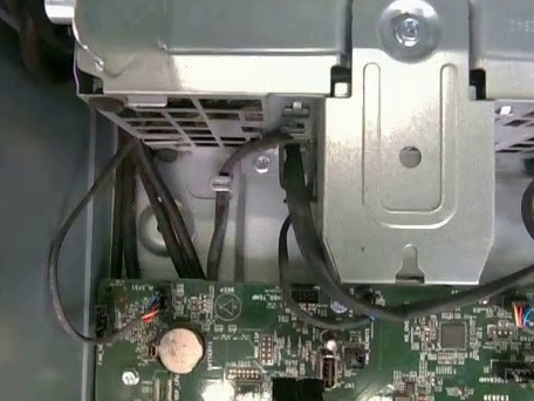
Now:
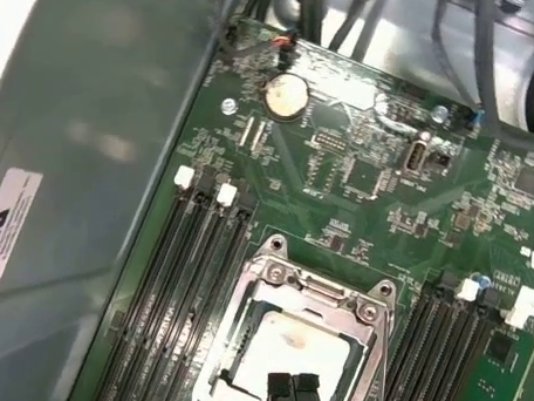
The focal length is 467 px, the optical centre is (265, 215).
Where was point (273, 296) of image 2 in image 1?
out of view
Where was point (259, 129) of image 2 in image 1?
[168, 388]
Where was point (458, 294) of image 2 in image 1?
out of view
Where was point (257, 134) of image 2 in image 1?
[168, 393]
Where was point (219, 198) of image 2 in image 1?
out of view
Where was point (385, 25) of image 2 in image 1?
[257, 217]
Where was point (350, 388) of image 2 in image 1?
out of view
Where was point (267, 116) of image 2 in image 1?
[171, 373]
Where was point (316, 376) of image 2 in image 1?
out of view
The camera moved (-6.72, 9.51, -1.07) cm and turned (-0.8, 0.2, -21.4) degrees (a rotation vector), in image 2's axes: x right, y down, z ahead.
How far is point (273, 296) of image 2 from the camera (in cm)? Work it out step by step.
In image 1: out of view, so can't triangulate
Depth by eye ≈ 21.3 cm
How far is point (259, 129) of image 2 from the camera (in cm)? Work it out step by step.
In image 1: (168, 388)
Lens distortion: small
Without the rotation = (168, 388) rotated by (0.8, -0.2, 21.4) degrees = (112, 334)
Disparity in y = 334 - 129 = 205 px
Pixels from centre = 334 - 215 = 119 px
Depth = (focal length * move down - pixels from centre * move ahead) / disparity = (467 * 9.51 - 119 * (-1.07)) / 205 = (4441.17 - (-127.33)) / 205 = 4568.5 / 205 = 22.3 cm
